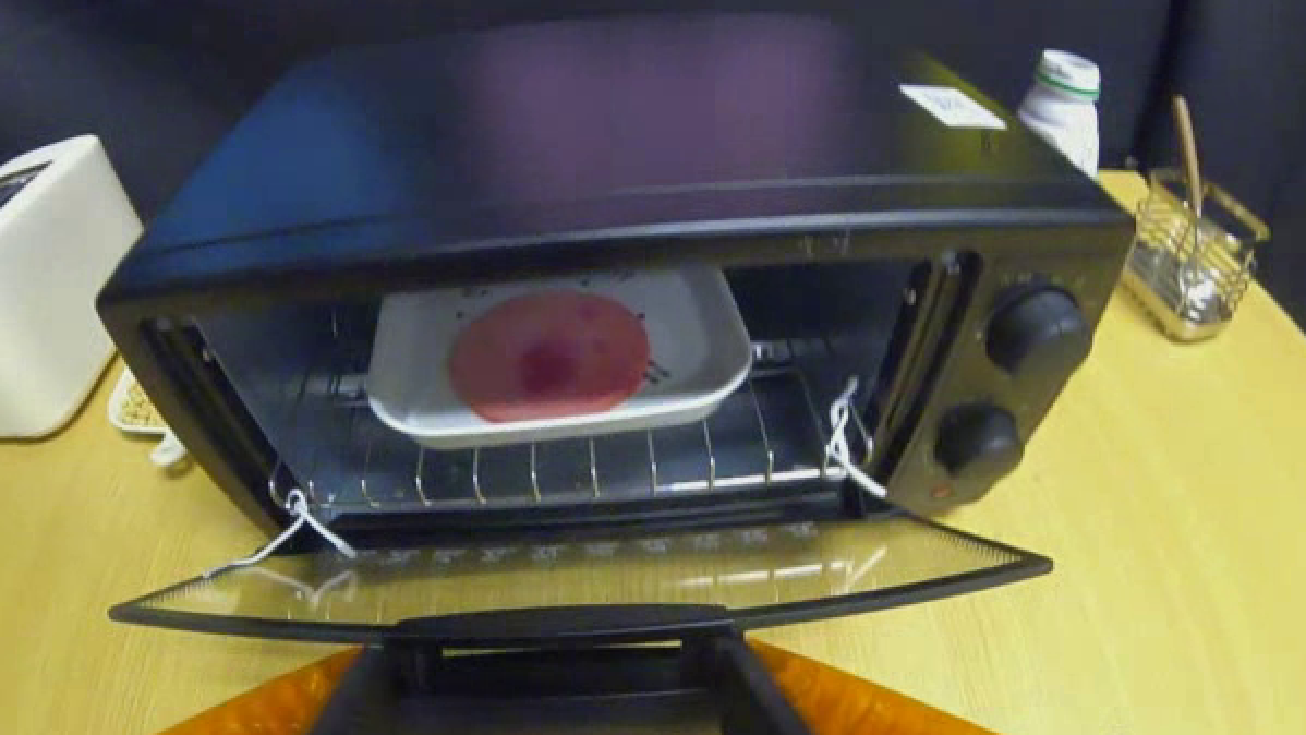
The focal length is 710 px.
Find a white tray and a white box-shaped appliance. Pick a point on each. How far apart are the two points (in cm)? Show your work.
White tray: at (674, 376), depth ≈ 26.1 cm
White box-shaped appliance: at (7, 288), depth ≈ 32.9 cm
Gap across the image ≈ 37.4 cm
Depth gap = 32.9 - 26.1 = 6.8 cm
Straight-line distance = sqrt(gap across the image^2 + depth gap^2) = sqrt(37.4^2 + 6.8^2) = 38.0 cm
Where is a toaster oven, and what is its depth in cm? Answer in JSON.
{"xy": [607, 212], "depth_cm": 16.4}
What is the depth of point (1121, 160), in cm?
72.4
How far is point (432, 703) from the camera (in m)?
0.142
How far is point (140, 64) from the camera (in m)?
0.544
